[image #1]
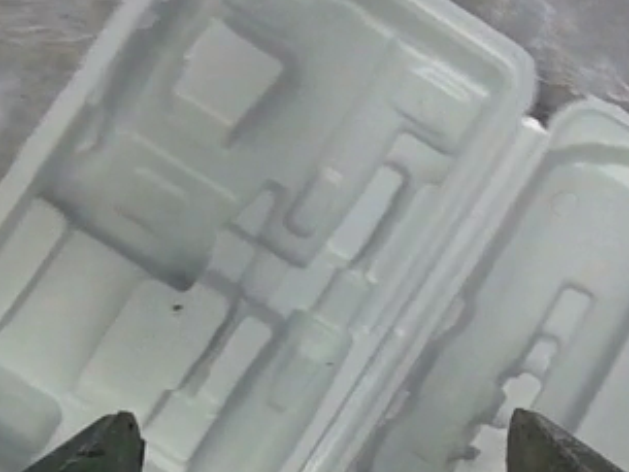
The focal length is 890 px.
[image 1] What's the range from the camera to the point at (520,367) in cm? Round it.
From the lens, the point at (520,367) is about 28 centimetres away.
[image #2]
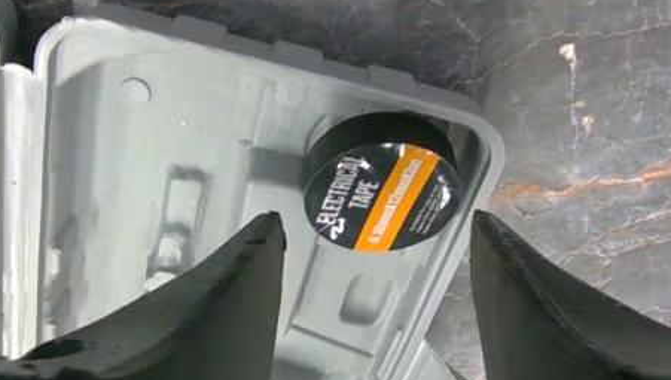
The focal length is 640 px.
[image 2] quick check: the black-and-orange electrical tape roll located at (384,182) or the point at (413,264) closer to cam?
Checking the black-and-orange electrical tape roll located at (384,182) against the point at (413,264), the one with less depth is the black-and-orange electrical tape roll located at (384,182).
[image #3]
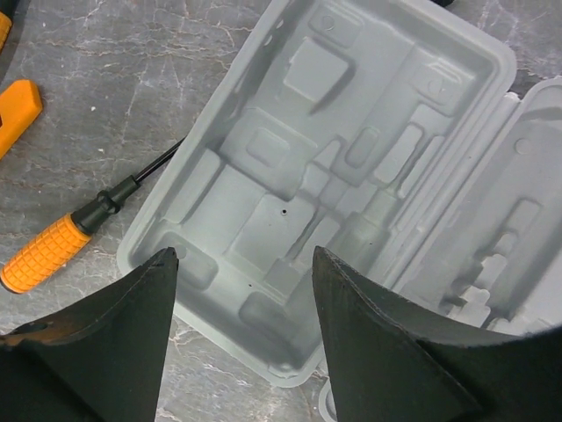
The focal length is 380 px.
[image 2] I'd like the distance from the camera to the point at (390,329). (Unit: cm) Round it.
The distance from the camera to the point at (390,329) is 23 centimetres.
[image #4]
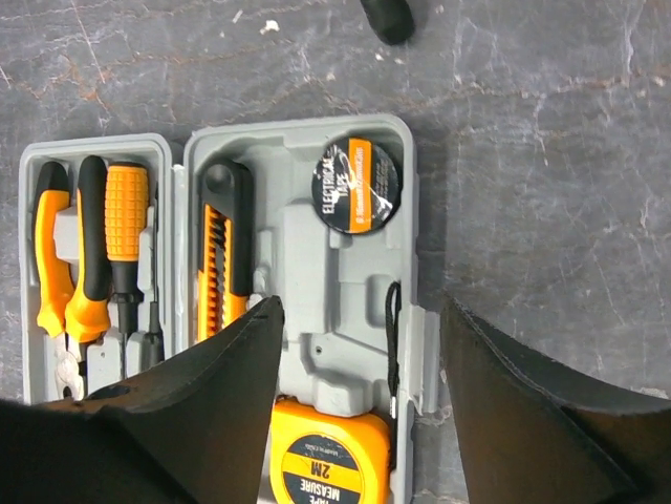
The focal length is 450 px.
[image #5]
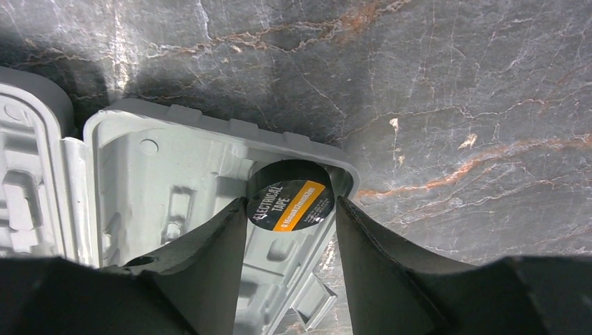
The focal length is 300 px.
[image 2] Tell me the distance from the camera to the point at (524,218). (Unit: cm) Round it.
The point at (524,218) sits 21 centimetres from the camera.
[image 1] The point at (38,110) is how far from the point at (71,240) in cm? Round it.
The real-world distance between the point at (71,240) and the point at (38,110) is approximately 5 centimetres.
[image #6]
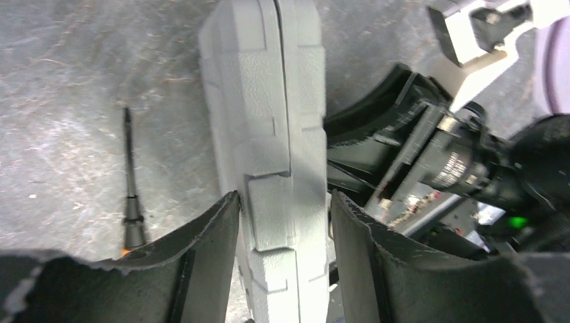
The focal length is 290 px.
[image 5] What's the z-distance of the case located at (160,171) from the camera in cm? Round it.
From the lens, the case located at (160,171) is about 15 centimetres away.
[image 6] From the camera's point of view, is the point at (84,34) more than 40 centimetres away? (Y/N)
N
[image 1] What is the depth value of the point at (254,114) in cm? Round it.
The range from the camera to the point at (254,114) is 29 centimetres.
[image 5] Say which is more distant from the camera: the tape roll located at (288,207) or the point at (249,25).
For the tape roll located at (288,207) versus the point at (249,25), the deeper object is the tape roll located at (288,207).
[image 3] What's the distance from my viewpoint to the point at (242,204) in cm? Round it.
Measured from the camera, the point at (242,204) is 21 centimetres away.
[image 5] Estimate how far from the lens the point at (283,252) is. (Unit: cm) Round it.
The depth of the point at (283,252) is 20 centimetres.
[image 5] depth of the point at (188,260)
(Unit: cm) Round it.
The camera is separated from the point at (188,260) by 7 centimetres.
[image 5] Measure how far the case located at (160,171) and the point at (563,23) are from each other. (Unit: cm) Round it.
Measured in 3D, the distance from the case located at (160,171) to the point at (563,23) is 20 centimetres.
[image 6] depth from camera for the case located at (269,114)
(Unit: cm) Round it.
The case located at (269,114) appears at a camera distance of 13 centimetres.
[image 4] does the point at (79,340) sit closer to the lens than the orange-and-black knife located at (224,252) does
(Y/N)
N
